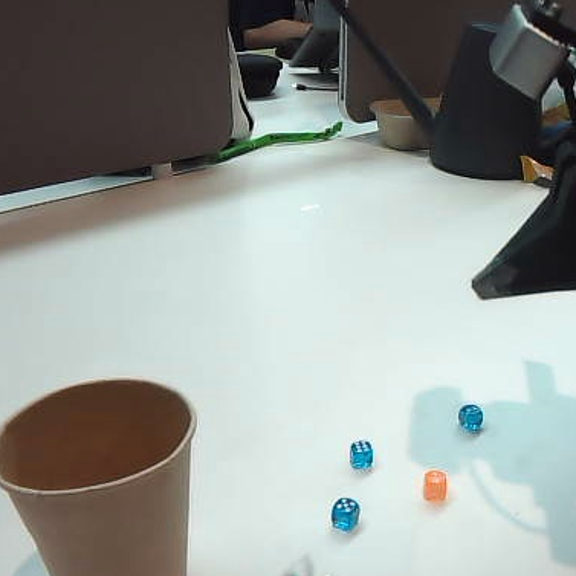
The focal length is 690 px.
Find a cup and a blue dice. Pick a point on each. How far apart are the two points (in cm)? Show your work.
Cup: pixel (89, 463), depth ≈ 31.1 cm
Blue dice: pixel (347, 509), depth ≈ 35.7 cm
Difference in the image plane ≈ 11.8 cm
Depth difference = 35.7 − 31.1 = 4.6 cm
Distance = √(difference in the image plane² + depth difference²) = √(11.8² + 4.6²) = 12.7 cm
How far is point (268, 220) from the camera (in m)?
0.743
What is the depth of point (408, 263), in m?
0.661
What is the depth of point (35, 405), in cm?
28.5
